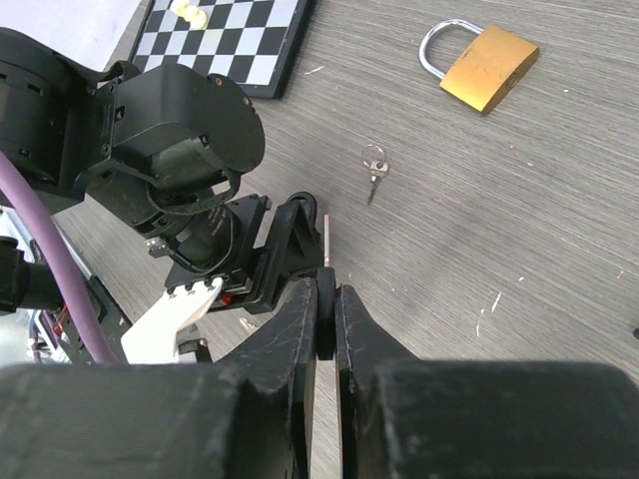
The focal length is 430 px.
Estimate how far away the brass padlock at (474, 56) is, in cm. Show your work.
Real size ≈ 6.6 cm
Edges: (451, 94), (493, 26)
Size in pixels = sqrt((493 - 451)^2 + (94 - 26)^2) = 80 px
Distance = focal length * real size / size in pixels = 430 * 6.6 / 80 = 35.5 cm
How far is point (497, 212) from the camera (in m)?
0.344
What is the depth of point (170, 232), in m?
0.286
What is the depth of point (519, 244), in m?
0.330
